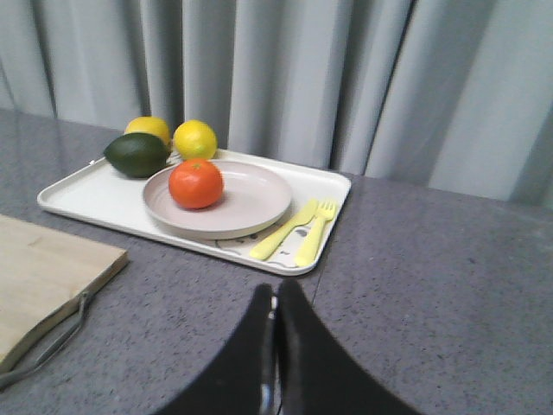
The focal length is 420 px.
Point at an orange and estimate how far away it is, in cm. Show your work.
Position in the image: (196, 185)
Endpoints: (168, 189), (222, 178)
Span in the image = √((222 - 168)² + (189 - 178)²) = 55 px
Actual span ≈ 7.0 cm
Depth = focal length · actual span / span in the image = 420 · 7.0 / 55 = 53.5 cm
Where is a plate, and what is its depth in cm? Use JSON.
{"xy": [256, 198], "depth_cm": 61.3}
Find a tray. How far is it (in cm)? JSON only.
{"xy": [97, 194], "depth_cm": 58.5}
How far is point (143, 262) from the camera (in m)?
0.470
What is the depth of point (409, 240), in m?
0.549
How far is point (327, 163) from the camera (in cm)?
74.3
